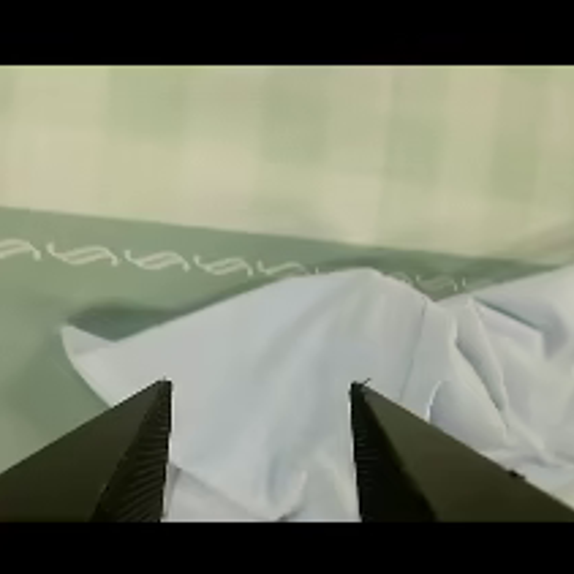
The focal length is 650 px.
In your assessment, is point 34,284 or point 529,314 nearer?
point 34,284

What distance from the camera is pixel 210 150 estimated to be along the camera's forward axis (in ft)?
1.054

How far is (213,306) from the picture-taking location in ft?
1.069

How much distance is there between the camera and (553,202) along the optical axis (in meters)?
0.432

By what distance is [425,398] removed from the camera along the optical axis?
39.6cm

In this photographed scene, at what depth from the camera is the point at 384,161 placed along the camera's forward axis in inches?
14.51

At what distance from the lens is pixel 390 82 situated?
0.367m

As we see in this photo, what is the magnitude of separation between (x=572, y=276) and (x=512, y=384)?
8.7cm

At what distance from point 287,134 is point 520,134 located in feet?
0.539

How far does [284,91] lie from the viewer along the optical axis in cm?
33.8

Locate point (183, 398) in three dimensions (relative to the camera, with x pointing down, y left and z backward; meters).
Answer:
(0.055, 0.051, -0.322)

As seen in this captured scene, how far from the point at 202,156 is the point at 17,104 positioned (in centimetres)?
8.6

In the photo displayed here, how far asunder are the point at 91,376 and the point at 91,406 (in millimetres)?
15

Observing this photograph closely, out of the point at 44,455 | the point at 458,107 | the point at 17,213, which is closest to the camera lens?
the point at 44,455

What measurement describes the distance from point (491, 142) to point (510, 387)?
157mm

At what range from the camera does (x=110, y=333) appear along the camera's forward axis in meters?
0.303

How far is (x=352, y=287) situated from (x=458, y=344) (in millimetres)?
88

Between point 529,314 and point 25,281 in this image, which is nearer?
point 25,281

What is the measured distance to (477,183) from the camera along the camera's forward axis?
40.1 cm

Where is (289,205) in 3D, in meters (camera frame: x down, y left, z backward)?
(-0.043, -0.001, -0.343)

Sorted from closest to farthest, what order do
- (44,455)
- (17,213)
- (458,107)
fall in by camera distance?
(44,455) → (17,213) → (458,107)

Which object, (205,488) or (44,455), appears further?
(205,488)

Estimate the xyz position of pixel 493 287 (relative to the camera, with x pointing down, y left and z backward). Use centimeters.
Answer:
(0.0, -13.0, -41.4)
